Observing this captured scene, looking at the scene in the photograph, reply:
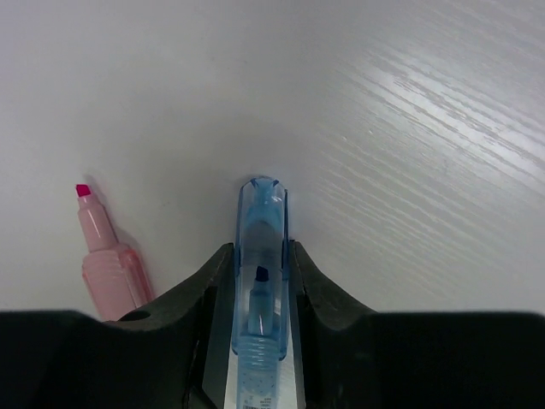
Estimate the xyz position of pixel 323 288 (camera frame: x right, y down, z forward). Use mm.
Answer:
(14, 23, 92)

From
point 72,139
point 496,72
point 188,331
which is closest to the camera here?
point 188,331

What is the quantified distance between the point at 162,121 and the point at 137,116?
0.011 metres

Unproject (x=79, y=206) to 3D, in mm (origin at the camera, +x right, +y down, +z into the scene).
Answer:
(-91, 1, 158)

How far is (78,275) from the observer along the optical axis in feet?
0.545

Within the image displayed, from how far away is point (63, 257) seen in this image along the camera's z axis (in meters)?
0.165

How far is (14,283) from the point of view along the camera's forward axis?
0.171 m

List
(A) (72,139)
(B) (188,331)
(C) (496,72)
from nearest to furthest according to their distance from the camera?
1. (B) (188,331)
2. (C) (496,72)
3. (A) (72,139)

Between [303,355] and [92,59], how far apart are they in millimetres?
145

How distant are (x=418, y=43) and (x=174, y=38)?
97mm

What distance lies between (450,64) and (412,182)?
47 millimetres

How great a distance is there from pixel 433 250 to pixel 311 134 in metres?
0.072

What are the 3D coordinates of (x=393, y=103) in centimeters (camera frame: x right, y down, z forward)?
(4.8, -4.0, 13.4)

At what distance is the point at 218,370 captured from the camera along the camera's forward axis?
0.095 meters

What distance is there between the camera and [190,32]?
137 millimetres

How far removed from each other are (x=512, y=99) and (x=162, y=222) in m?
0.154

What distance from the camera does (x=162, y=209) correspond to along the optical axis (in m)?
0.154

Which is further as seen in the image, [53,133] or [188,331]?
[53,133]

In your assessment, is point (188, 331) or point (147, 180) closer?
point (188, 331)

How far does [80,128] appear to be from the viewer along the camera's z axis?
0.492ft

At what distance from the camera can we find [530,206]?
0.136 meters

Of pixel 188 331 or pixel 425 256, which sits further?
pixel 425 256

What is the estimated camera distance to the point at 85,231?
15.4cm
